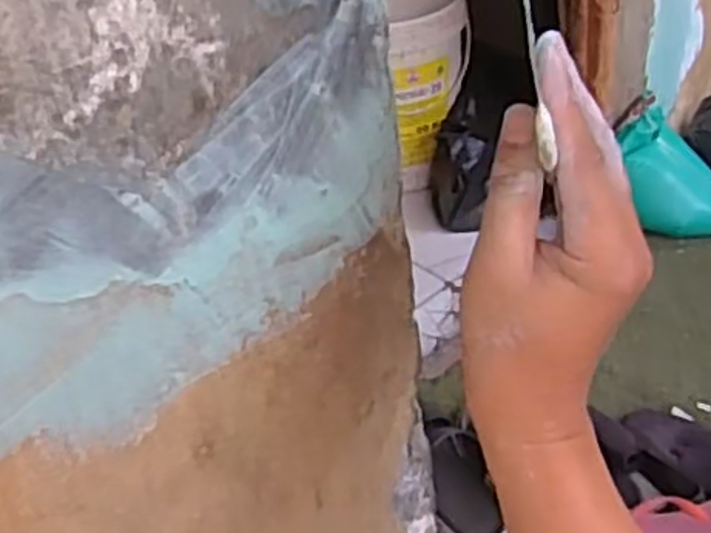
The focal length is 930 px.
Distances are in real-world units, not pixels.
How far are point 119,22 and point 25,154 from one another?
5.5 centimetres

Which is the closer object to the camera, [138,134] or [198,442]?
[138,134]

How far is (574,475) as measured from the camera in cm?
37.7

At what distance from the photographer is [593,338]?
0.363 meters

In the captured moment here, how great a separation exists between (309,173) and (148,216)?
0.080 m

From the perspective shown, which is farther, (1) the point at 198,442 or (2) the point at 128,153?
(1) the point at 198,442

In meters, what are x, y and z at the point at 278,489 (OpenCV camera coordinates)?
(-0.036, 0.112, 0.507)

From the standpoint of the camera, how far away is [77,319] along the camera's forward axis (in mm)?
379

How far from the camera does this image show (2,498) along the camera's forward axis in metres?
0.391

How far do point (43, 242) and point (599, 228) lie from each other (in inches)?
8.02

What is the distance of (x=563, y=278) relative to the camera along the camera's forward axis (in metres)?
0.356

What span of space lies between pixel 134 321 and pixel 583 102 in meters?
0.202

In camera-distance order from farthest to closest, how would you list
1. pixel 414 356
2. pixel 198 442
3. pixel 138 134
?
pixel 414 356 → pixel 198 442 → pixel 138 134

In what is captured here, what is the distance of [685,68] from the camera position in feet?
5.422

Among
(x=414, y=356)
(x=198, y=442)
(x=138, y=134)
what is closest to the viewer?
(x=138, y=134)

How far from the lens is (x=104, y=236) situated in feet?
1.210

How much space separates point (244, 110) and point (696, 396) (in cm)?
102.4

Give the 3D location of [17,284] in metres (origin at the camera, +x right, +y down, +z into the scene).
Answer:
(-0.117, 0.004, 0.354)

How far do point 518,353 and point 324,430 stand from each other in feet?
0.574

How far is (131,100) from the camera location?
0.350m

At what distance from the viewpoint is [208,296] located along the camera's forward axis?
16.47 inches

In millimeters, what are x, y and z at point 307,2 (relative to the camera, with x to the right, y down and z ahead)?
(-20, -110, 383)
